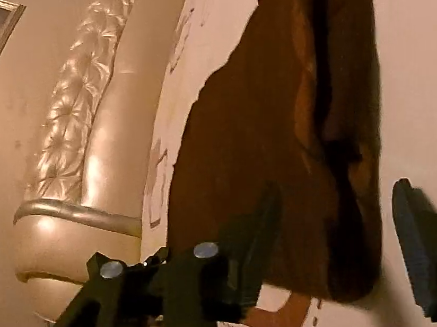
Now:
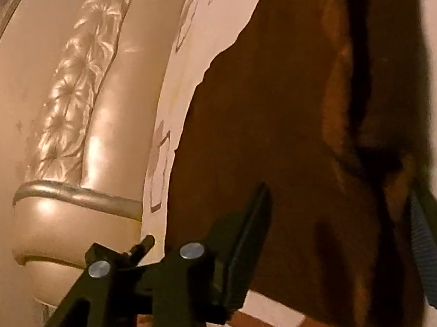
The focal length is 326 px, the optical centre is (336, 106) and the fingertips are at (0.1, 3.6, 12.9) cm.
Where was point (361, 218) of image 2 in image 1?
[326, 196]
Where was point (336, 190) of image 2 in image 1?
[305, 177]
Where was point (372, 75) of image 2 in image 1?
[332, 85]
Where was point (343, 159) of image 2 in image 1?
[310, 151]
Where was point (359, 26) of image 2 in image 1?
[322, 46]
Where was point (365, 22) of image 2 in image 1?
[326, 43]
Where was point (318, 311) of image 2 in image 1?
[298, 284]
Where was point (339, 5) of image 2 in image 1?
[306, 29]
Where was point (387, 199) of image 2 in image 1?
[352, 183]
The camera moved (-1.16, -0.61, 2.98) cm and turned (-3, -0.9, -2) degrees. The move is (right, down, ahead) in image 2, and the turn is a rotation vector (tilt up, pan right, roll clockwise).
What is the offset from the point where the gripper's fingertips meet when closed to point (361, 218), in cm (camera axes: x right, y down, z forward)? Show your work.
Same point in image 1: (326, 196)
Lens distortion: small
With the camera's turn undone = (326, 196) rotated by (3, 0.9, 2) degrees = (328, 178)
Disparity in y = 178 − 218 = -40 px
Pixels from centre = 178 − 106 = 72 px
Depth = (focal length × move down − pixels from centre × move ahead) ÷ disparity = (326 × (-0.61) − 72 × 2.98) ÷ (-40) = (-198.86 − 214.56) ÷ (-40) = -413.42 ÷ (-40) = 10.3 cm
Right of the camera ≈ 0.8 cm
Down from the camera ≈ 3.7 cm
Offset = (right, down, depth) − fingertips = (0.8, 3.7, 10.3) − (0.1, 3.6, 12.9) = (0.7, 0.1, -2.6) cm
Would closing now pinch that exact spot? maybe
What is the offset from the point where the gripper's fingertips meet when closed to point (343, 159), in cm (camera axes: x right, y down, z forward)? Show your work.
Same point in image 1: (310, 151)
Lens distortion: small
With the camera's turn undone = (310, 151) rotated by (3, 0.9, 2) degrees = (314, 133)
Disparity in x = 314 − 343 = -29 px
Pixels from centre = 314 − 336 = -22 px
Depth = (focal length × move right − pixels from centre × move ahead) ÷ disparity = (326 × (-1.16) − (-22) × 2.98) ÷ (-29) = (-378.16 − (-65.56)) ÷ (-29) = -312.6 ÷ (-29) = 10.8 cm
Right of the camera = (x − centre x) × depth ÷ focal length = (343 − 336) × 10.8 ÷ 326 = 0.2 cm
Down from the camera = (y − centre y) × depth ÷ focal length = (159 − 106) × 10.8 ÷ 326 = 1.8 cm
Offset = (right, down, depth) − fingertips = (0.2, 1.8, 10.8) − (0.1, 3.6, 12.9) = (0.1, -1.8, -2.1) cm
Would closing now pinch that exact spot? no
